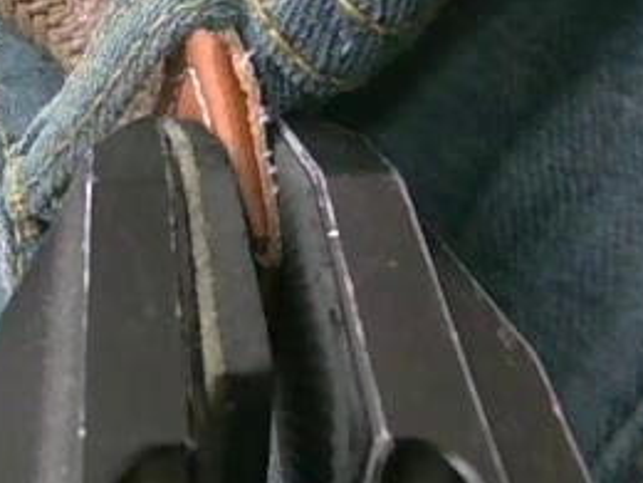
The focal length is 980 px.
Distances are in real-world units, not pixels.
The straight-line distance between point x=560, y=243 and point x=97, y=243 is 1.8 inches.
In camera coordinates, point x=270, y=248 has a depth of 3.1 inches.
Looking through the camera, point x=283, y=191 is about 3.2 inches away.
Point x=248, y=402 has a depth from the camera of 2.6 inches.
Of point x=463, y=407 and point x=560, y=243, the one sitting further away is point x=560, y=243.
The distance from the camera to point x=97, y=243 is 2.6 inches.
The camera sees point x=60, y=164 at a depth of 4.0 inches.
